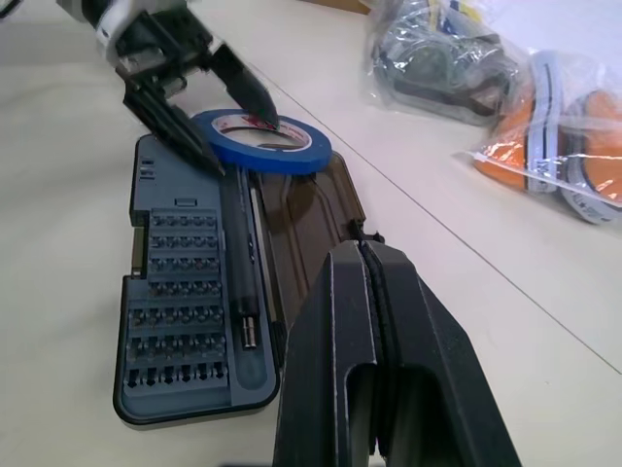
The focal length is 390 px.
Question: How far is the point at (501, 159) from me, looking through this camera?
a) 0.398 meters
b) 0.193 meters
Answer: a) 0.398 meters

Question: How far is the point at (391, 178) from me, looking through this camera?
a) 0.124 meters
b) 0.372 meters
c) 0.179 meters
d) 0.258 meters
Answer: b) 0.372 meters

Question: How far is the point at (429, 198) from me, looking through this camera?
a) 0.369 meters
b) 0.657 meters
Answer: a) 0.369 meters

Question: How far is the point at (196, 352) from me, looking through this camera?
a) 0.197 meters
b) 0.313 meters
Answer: a) 0.197 meters

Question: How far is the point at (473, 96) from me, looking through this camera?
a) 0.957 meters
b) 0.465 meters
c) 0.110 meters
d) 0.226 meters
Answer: b) 0.465 meters

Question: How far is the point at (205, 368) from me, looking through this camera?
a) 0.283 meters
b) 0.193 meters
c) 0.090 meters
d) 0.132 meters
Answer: b) 0.193 meters

